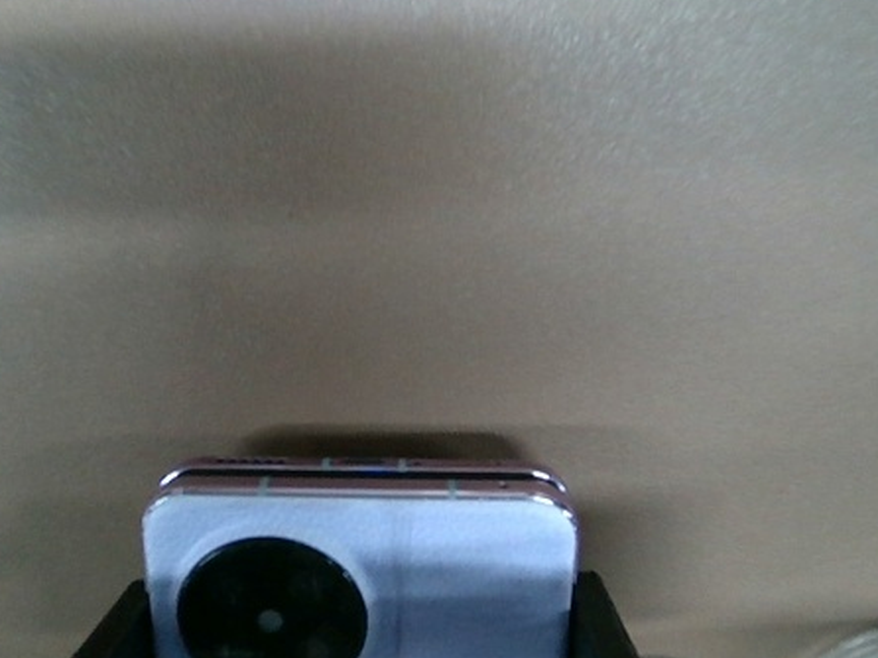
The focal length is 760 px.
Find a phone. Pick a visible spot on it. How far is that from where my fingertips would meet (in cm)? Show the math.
Where the fingertips would meet: at (366, 597), depth ≈ 16.4 cm
Phone: at (361, 613), depth ≈ 12.9 cm
Ahead = object depth − fingertip depth = 12.9 − 16.4 = -3.5 cm
Right of the fingertips ≈ 0.1 cm
Down from the fingertips ≈ -1.0 cm
Total distance = √(ahead² + right² + down²) = √((-3.5)² + 0.1² + (-1.0)²) = 3.6 cm
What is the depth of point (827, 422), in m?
0.144
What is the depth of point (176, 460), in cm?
14.5
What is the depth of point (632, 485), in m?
0.148
